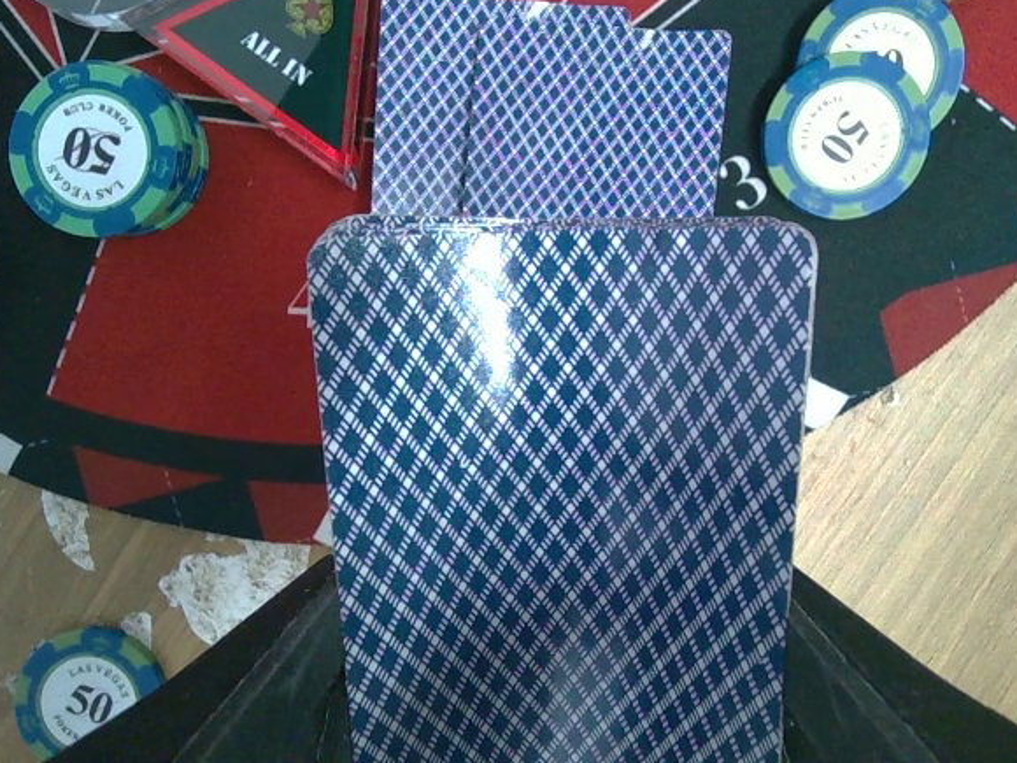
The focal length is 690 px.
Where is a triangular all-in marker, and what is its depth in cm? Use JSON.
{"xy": [270, 27], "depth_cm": 16.9}
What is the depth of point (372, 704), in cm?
7.8
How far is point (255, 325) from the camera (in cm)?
17.7
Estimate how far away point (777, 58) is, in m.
0.172
